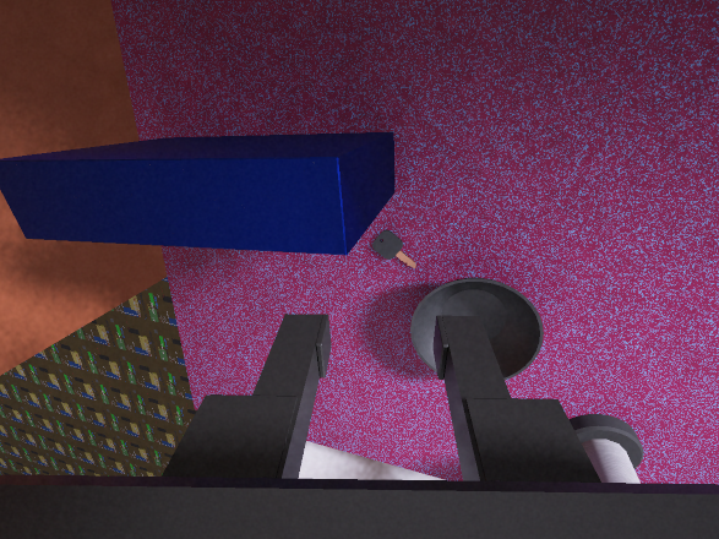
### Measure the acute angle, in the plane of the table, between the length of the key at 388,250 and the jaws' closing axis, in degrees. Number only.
37

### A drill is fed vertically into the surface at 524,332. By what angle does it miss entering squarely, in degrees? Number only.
53

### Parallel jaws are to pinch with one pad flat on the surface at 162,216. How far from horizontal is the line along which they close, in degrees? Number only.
90

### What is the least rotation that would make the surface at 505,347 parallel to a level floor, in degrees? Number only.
45

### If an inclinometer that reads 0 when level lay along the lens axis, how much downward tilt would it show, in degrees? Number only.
60

